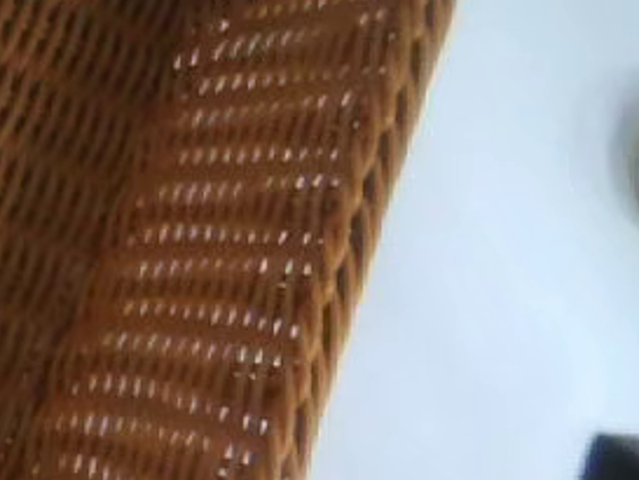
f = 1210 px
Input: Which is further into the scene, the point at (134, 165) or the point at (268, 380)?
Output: The point at (134, 165).
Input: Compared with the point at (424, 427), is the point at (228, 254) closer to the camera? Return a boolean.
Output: True
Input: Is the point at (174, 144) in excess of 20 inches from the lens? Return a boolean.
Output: False
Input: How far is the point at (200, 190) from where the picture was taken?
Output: About 12.2 inches.
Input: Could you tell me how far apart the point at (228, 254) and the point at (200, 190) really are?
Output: About 1.1 inches.
